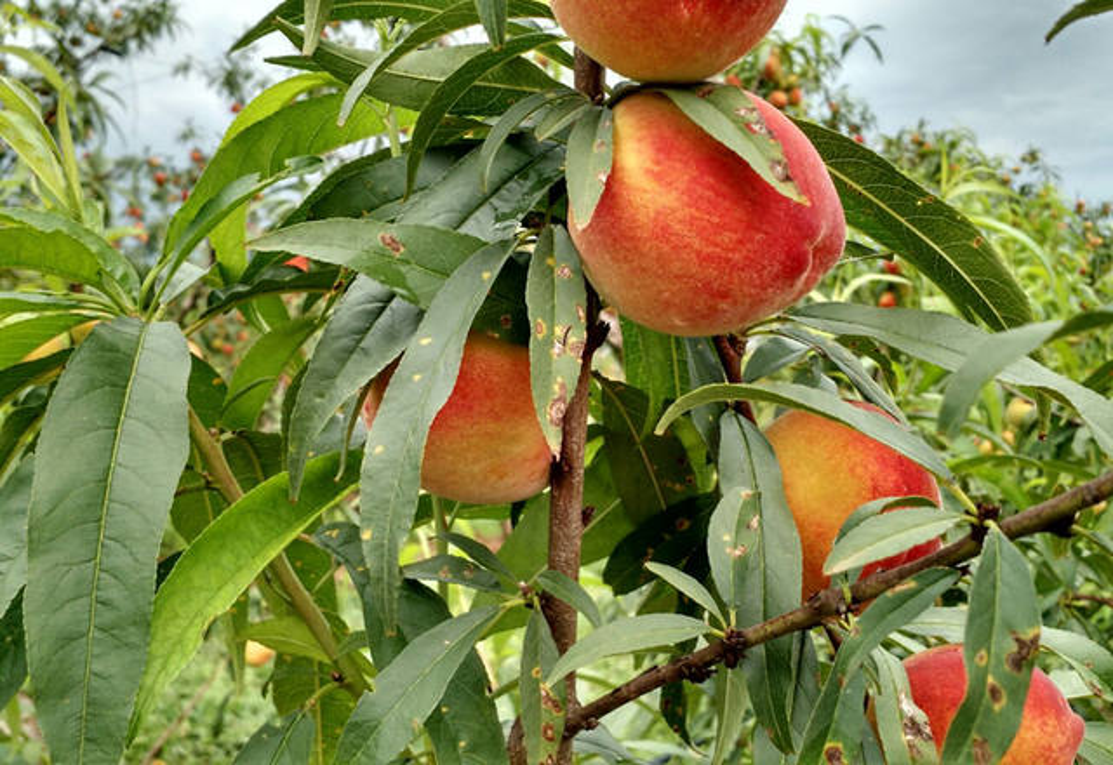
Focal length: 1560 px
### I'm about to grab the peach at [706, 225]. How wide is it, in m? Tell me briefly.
0.069 m or so.

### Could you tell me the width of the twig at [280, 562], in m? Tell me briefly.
Looks like 0.006 m.

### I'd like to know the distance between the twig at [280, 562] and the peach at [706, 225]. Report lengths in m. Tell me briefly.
My estimate is 0.192 m.

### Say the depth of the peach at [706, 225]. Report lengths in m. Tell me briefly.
About 0.395 m from the camera.

